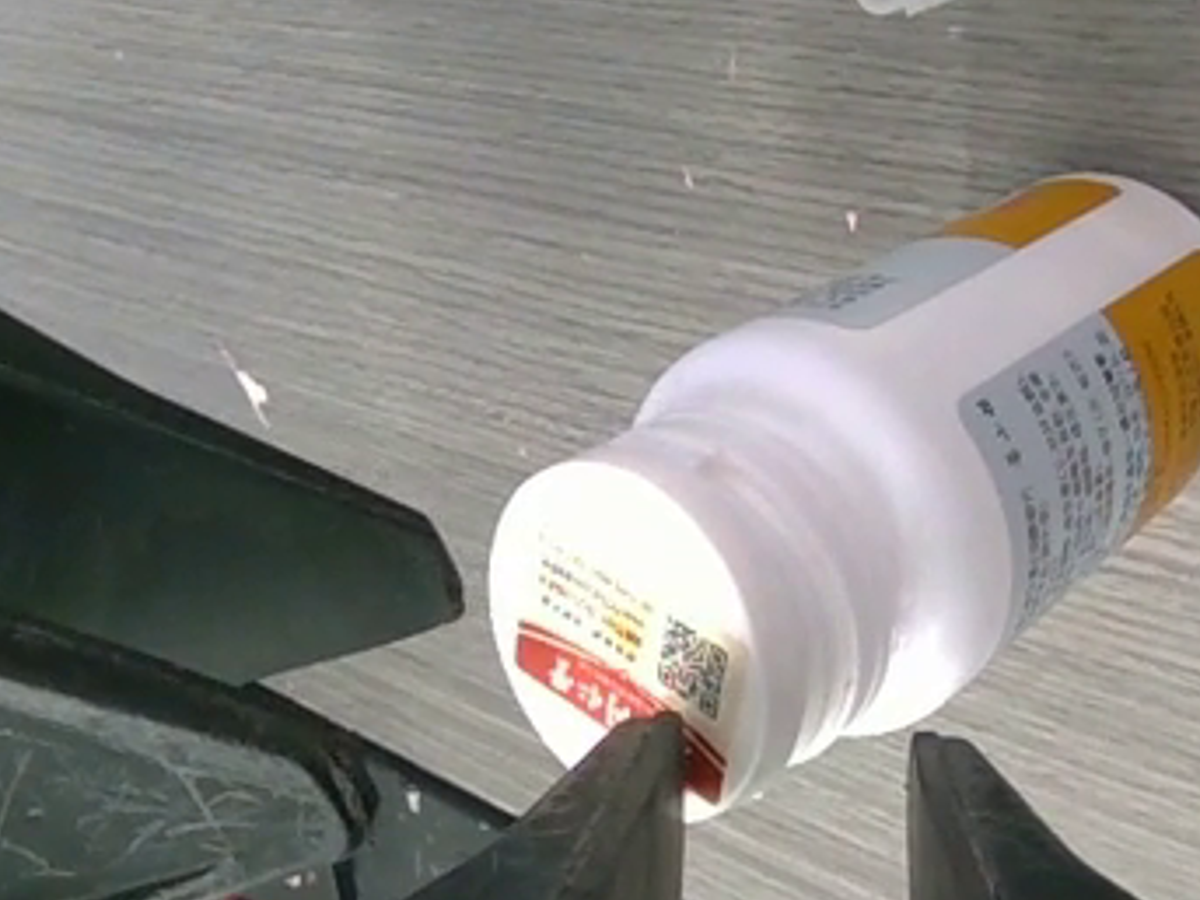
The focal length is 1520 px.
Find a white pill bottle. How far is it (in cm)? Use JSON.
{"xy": [893, 460], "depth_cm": 15.4}
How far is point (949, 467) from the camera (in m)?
0.16
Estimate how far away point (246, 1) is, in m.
0.32
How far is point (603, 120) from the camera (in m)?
0.27
